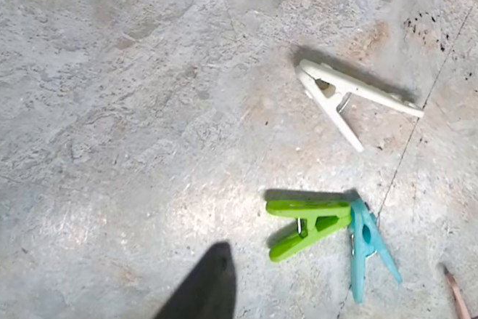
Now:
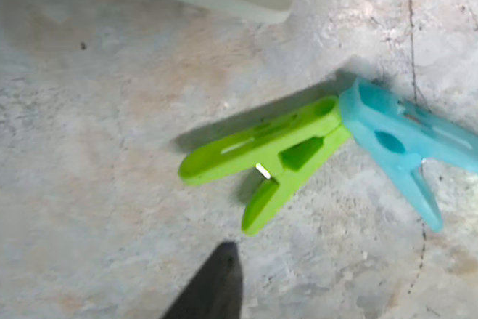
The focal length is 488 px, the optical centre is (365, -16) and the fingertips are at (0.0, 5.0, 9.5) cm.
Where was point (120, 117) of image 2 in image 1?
[253, 165]
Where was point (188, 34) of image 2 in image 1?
[309, 140]
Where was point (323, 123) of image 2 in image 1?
[341, 210]
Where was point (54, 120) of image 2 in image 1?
[225, 151]
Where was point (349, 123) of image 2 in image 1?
[354, 214]
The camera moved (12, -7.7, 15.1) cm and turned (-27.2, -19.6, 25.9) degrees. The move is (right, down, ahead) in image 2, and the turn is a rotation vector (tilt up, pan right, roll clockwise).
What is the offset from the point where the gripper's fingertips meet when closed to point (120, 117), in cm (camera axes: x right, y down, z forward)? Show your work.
In image 1: (253, 165)
Lens distortion: small
Corrected for the turn = (253, 165) rotated by (27.2, 19.6, -25.9) degrees = (455, -78)
Parallax in x = 455 − 120 = 335 px
Pixels from centre = 455 − 365 = 90 px
Depth = (focal length × move right − pixels from centre × move ahead) ÷ parallax = (488 × 12 − 90 × 15.1) ÷ 335 = (5856 − 1359) ÷ 335 = 4497 ÷ 335 = 13.4 cm
Right of the camera ≈ -6.7 cm
Down from the camera ≈ 3.4 cm
Offset = (right, down, depth) − fingertips = (-6.7, 3.4, 13.4) − (0.0, 5.0, 9.5) = (-6.7, -1.6, 3.9) cm
Between the fingers? no
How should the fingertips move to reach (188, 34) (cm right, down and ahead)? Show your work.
In image 1: (309, 140)
Lens distortion: small
Corrected for the turn = (309, 140) rotated by (27.2, 19.6, -25.9) degrees = (496, -121)
Parallax in x = 496 − 188 = 308 px
Pixels from centre = 496 − 365 = 131 px
Depth = (focal length × move right − pixels from centre × move ahead) ÷ parallax = (488 × 12 − 131 × 15.1) ÷ 308 = (5856 − 1978.1) ÷ 308 = 3877.9 ÷ 308 = 12.6 cm
Right of the camera = (x − centre x) × depth ÷ focal length = (188 − 365) × 12.6 ÷ 488 = -4.6 cm
Down from the camera = (y − centre y) × depth ÷ focal length = (34 − (-16)) × 12.6 ÷ 488 = 1.3 cm
Offset = (right, down, depth) − fingertips = (-4.6, 1.3, 12.6) − (0.0, 5.0, 9.5) = (-4.6, -3.7, 3.1) cm
Between the fingers? no
